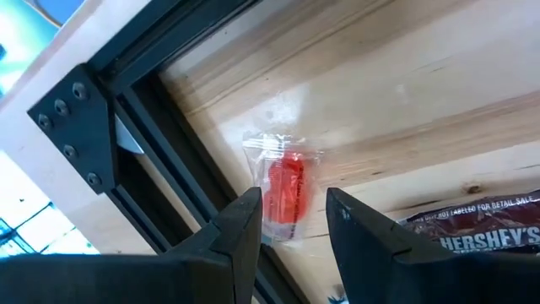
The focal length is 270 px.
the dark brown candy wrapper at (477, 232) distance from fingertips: 77 millimeters.
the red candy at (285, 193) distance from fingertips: 35 millimeters.
